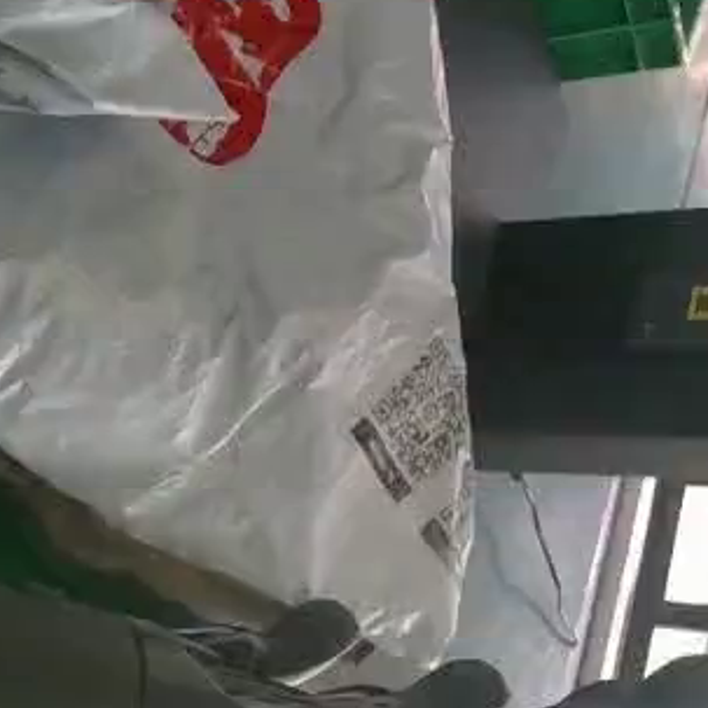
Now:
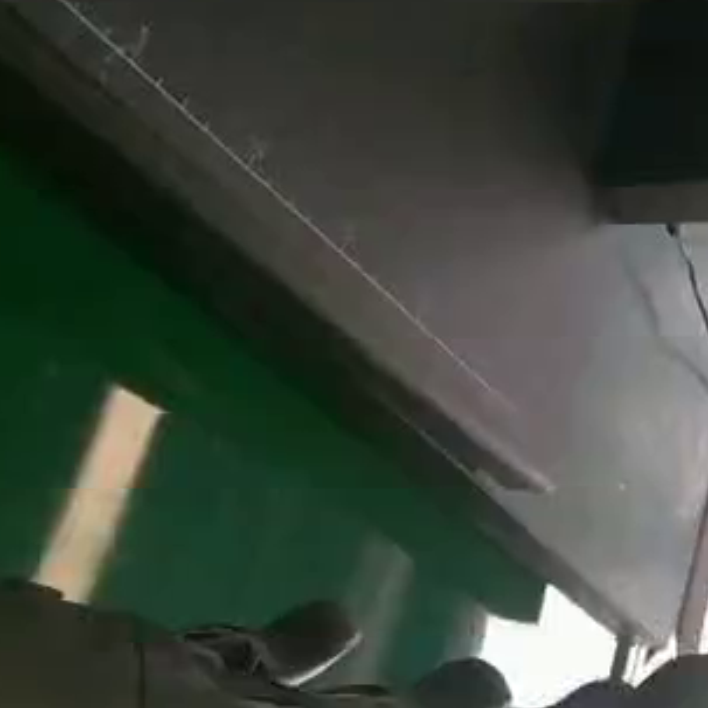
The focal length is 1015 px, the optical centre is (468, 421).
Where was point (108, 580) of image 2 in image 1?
out of view
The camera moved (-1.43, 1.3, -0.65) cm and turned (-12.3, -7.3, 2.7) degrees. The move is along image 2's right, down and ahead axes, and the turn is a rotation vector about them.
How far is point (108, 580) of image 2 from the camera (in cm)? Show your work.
Same point in image 1: out of view, so can't triangulate
Estimated depth ≈ 35.5 cm
